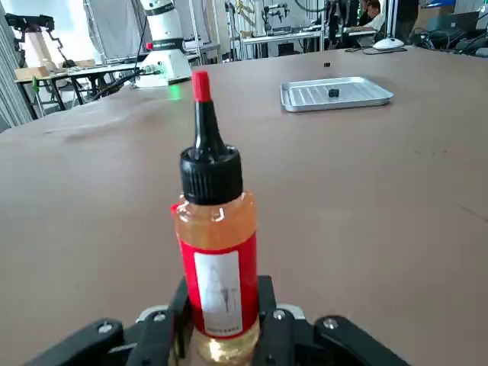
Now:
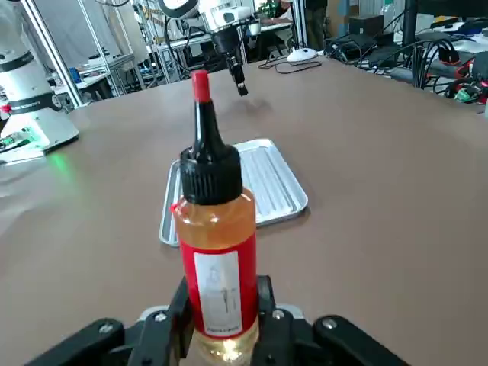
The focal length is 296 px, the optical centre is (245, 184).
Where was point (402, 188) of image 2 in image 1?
[470, 97]
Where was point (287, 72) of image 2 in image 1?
[372, 53]
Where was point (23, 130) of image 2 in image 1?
[158, 63]
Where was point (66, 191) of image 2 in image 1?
hidden
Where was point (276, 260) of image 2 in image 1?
[368, 116]
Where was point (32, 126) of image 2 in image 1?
[165, 61]
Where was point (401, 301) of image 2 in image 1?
[457, 127]
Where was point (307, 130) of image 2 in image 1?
[392, 77]
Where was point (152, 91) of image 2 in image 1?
[247, 61]
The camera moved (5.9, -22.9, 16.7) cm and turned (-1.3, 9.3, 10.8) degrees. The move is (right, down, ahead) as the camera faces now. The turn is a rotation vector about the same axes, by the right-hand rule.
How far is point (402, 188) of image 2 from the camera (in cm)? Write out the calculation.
Match in image 1: (470, 97)
Lens distortion: small
With the camera's turn undone = (470, 97) rotated by (1.3, -9.3, -10.8) degrees = (385, 65)
Parallax in y = 65 − 188 = -123 px
Pixels from centre = 65 − 184 = -119 px
Depth = (focal length × move down − pixels from centre × move ahead) / parallax = (296 × (-22.9) − (-119) × 16.7) / (-123) = (-6778.4 − (-1987.3)) / (-123) = -4791.1 / (-123) = 39.0 cm
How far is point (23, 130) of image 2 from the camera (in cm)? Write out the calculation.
Match in image 1: (158, 63)
Lens distortion: small
With the camera's turn undone = (158, 63) rotated by (1.3, -9.3, -10.8) degrees = (78, 71)
Parallax in y = 71 − 130 = -59 px
Pixels from centre = 71 − 184 = -113 px
Depth = (focal length × move down − pixels from centre × move ahead) / parallax = (296 × (-22.9) − (-113) × 16.7) / (-59) = (-6778.4 − (-1887.1)) / (-59) = -4891.3 / (-59) = 82.9 cm
